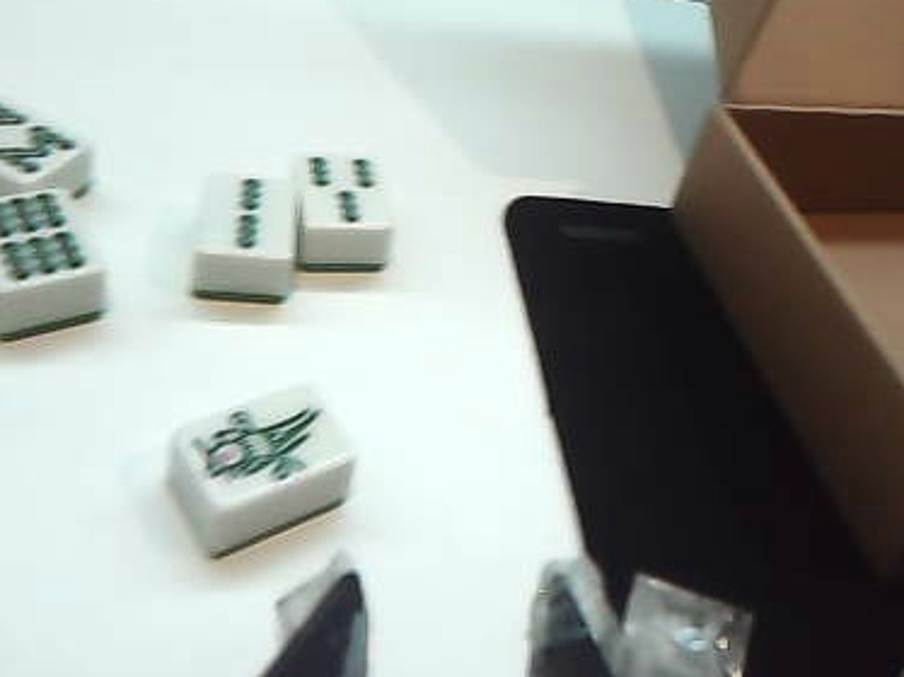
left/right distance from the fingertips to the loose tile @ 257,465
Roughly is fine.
Lining my fingers up with the loose tile @ 257,465 takes a sideways move of 3 inches to the left.
